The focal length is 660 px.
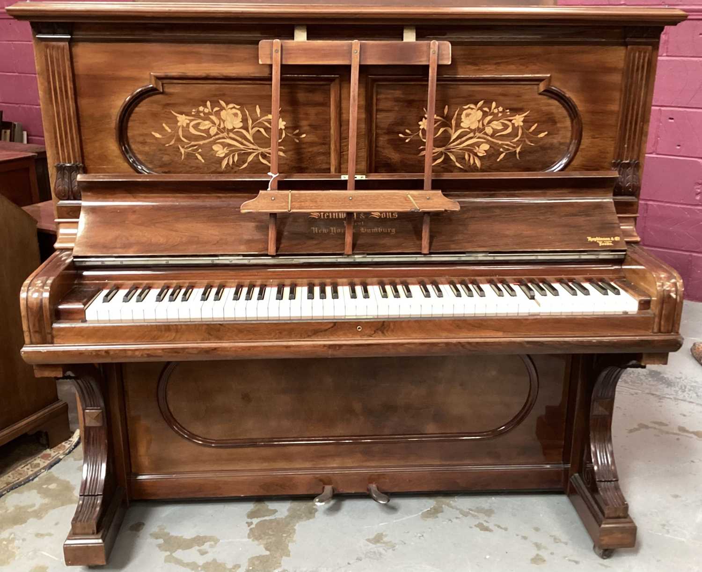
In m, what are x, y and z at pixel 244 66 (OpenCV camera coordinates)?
(-0.32, -0.66, 1.97)

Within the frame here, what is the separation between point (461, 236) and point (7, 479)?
75.0 inches

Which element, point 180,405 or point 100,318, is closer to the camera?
point 100,318

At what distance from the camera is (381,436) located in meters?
2.31

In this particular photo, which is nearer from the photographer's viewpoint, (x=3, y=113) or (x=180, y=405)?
(x=180, y=405)

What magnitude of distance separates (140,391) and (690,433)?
2265 mm

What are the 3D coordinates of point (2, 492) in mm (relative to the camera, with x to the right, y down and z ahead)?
(-1263, 749, 2393)

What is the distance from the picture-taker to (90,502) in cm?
208

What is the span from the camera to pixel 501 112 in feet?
6.77

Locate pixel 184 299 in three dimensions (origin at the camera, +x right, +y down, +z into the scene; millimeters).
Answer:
(-465, 37, 1841)

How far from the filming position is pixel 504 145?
209cm

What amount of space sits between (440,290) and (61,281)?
3.49 feet

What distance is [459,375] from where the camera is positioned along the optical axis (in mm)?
2248

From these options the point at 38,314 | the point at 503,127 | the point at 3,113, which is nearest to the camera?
the point at 38,314

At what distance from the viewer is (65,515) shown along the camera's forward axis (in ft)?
7.48

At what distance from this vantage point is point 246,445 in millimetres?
2289

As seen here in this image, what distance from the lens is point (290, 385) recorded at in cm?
223

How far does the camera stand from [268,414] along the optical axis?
2256mm

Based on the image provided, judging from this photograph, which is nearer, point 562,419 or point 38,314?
point 38,314

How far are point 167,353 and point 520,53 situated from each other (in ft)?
4.49

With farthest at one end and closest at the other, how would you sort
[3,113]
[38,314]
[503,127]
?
[3,113] → [503,127] → [38,314]

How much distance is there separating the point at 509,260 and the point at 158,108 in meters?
1.17

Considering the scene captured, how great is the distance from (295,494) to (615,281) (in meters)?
1.30
